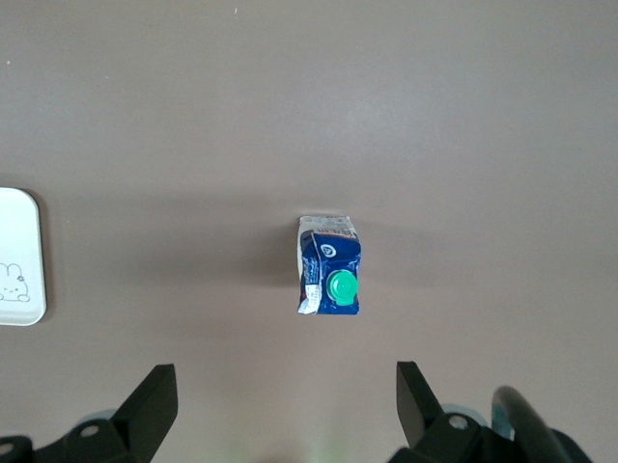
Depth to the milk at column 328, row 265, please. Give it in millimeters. The camera is 389 millimeters from the milk at column 328, row 265.
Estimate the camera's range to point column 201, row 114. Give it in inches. About 21.1 inches from the camera.
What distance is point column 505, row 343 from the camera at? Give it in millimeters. Around 616 millimeters.
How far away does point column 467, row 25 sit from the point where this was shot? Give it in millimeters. Maybe 515 millimeters.
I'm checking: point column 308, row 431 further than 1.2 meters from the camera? no
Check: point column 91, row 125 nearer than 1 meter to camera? yes
